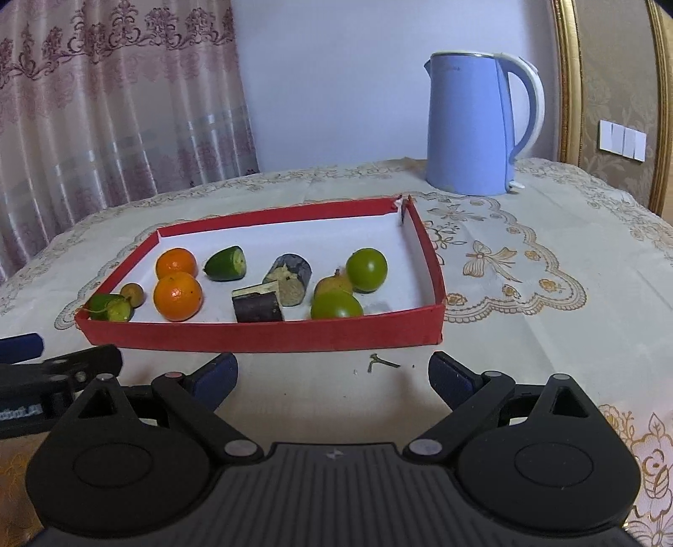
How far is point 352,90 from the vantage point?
0.993 m

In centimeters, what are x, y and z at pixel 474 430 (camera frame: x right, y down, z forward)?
(3.2, 3.4, 6.0)

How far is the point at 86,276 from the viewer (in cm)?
35.5

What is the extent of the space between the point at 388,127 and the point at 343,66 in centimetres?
28.8

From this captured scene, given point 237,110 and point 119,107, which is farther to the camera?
point 237,110

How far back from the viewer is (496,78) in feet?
1.123

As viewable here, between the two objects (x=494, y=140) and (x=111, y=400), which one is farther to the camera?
(x=494, y=140)

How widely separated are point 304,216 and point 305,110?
38.22 inches

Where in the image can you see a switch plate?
[623,141]

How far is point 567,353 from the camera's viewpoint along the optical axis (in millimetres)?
171

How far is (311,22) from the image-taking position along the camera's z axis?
87.6cm

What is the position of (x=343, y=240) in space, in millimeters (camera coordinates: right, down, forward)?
(10, -43, 335)

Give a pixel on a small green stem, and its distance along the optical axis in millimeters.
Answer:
(376, 359), 198 millimeters

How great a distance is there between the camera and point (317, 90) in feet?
3.414

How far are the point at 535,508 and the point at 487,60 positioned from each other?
0.496 metres

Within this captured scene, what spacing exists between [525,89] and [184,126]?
3.979ft

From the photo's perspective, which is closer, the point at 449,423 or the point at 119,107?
the point at 449,423

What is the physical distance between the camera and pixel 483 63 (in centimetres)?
33.3

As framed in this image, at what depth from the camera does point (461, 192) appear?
442mm

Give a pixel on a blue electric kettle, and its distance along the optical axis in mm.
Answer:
(473, 124), 387 mm

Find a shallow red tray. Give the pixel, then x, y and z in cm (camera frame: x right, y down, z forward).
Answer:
[261,335], at (-4.6, 3.5, 19.5)
